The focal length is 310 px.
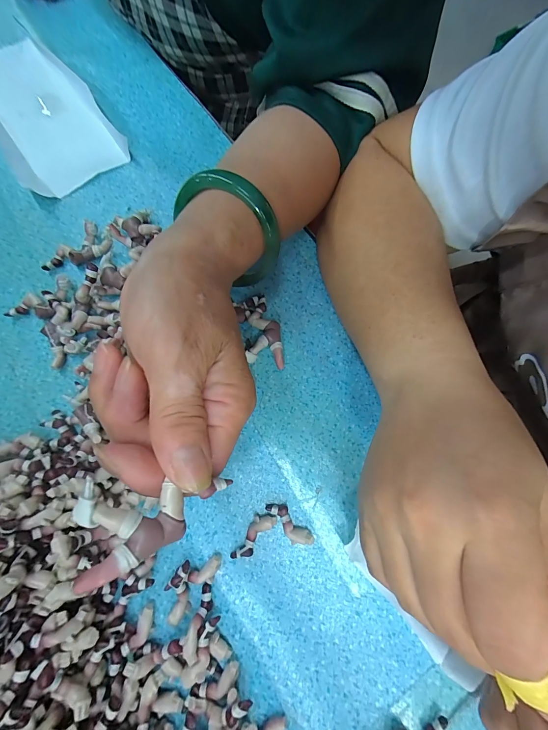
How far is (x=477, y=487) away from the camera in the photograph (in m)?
0.110

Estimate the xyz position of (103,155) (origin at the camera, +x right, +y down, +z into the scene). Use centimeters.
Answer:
(-16.3, -20.1, 29.8)

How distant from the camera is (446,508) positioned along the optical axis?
0.111 meters

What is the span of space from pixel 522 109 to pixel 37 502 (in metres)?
0.353

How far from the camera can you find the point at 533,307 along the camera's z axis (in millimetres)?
228

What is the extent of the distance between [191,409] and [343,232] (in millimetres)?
178

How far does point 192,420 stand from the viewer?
0.403 ft

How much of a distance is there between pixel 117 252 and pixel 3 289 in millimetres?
96

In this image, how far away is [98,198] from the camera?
287 millimetres

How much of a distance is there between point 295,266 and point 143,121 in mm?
226

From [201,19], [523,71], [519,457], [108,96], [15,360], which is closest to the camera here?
[519,457]

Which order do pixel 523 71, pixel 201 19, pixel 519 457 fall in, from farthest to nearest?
pixel 201 19 > pixel 523 71 > pixel 519 457

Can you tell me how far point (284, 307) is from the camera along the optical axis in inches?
10.15

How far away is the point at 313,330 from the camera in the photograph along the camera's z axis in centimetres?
25.3

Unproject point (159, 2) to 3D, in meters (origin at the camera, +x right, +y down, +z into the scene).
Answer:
(-0.100, -0.318, 0.272)

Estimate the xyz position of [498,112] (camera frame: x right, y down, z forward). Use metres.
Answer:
(0.127, -0.144, 0.176)

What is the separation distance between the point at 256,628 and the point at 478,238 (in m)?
0.308

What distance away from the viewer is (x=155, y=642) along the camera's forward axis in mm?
194

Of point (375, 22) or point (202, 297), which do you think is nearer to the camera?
point (202, 297)

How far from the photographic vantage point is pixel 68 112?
30.8cm

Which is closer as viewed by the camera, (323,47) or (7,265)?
(323,47)

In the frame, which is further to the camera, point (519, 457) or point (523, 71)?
point (523, 71)

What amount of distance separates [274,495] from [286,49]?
0.329 metres
